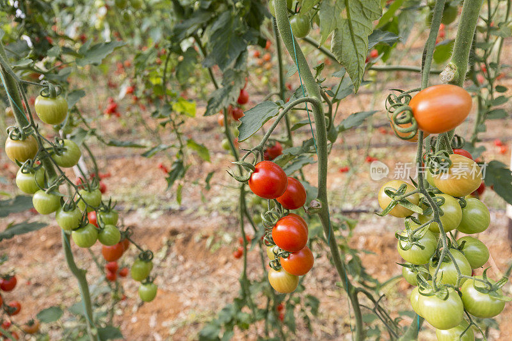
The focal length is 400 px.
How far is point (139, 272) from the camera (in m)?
0.594
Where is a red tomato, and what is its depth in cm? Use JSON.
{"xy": [268, 180], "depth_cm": 31.3}
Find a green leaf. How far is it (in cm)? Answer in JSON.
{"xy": [96, 52], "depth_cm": 55.0}
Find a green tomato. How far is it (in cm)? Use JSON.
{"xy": [442, 309], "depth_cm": 28.4}
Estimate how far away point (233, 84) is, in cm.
57.1
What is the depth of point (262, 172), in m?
0.315
